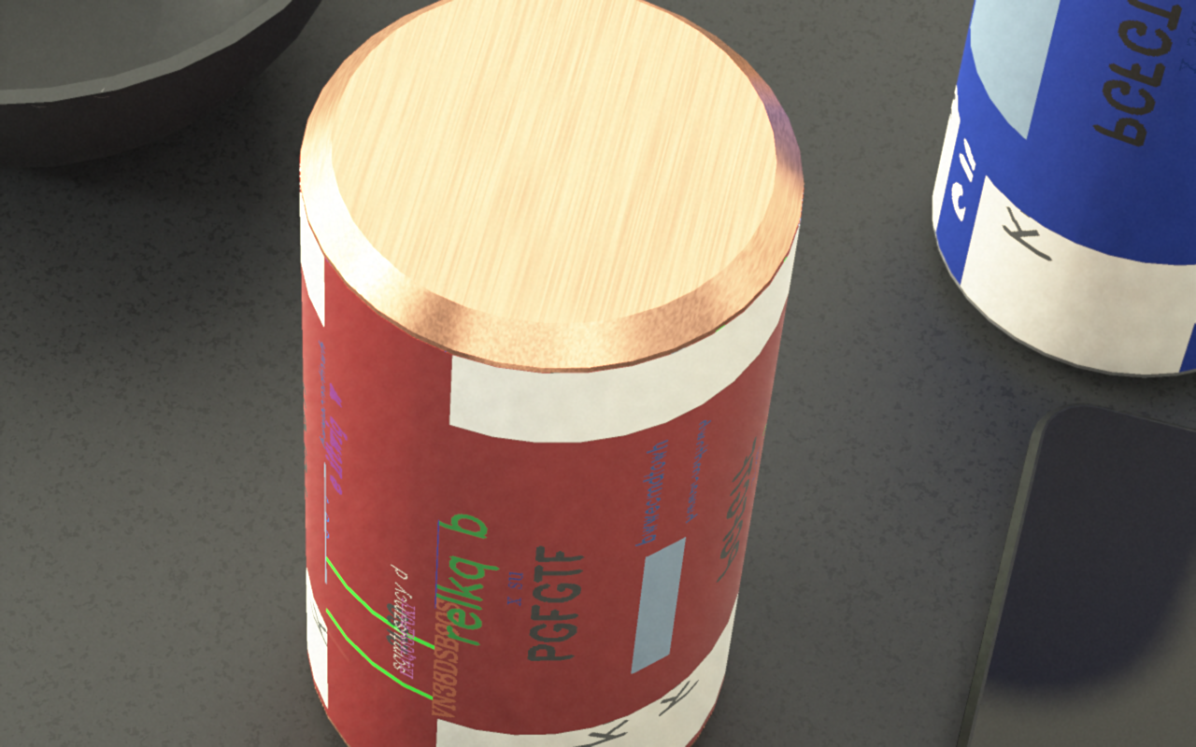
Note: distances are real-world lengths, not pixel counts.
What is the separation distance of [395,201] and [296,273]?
150 millimetres

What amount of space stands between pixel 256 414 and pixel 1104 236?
0.14 meters

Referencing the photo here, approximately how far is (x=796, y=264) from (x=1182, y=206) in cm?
7.8

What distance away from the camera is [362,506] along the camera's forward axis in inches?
18.35

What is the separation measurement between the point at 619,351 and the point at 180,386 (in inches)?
6.23

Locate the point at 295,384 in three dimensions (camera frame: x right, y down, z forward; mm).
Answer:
(-51, 2, 568)

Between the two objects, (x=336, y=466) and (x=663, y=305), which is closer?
(x=663, y=305)

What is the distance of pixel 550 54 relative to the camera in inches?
17.76

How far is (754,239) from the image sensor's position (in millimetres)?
434

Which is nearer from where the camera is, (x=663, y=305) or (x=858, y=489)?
(x=663, y=305)

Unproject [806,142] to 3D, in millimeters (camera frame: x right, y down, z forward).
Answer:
(37, -41, 607)

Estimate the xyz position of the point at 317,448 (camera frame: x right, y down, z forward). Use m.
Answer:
(-0.039, 0.010, 0.473)

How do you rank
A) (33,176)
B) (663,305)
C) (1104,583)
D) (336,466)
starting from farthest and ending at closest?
(33,176) > (1104,583) > (336,466) > (663,305)

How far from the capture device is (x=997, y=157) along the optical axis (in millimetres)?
553

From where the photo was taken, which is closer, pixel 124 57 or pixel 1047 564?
pixel 1047 564

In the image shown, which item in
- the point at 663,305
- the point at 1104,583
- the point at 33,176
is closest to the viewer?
the point at 663,305

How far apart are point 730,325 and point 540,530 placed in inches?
1.65

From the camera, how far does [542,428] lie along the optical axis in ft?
1.43

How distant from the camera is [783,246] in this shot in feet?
1.44

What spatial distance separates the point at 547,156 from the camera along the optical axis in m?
0.44

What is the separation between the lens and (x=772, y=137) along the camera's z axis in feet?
1.46

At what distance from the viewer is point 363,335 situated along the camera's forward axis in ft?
1.43

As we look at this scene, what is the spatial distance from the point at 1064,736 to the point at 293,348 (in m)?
0.14
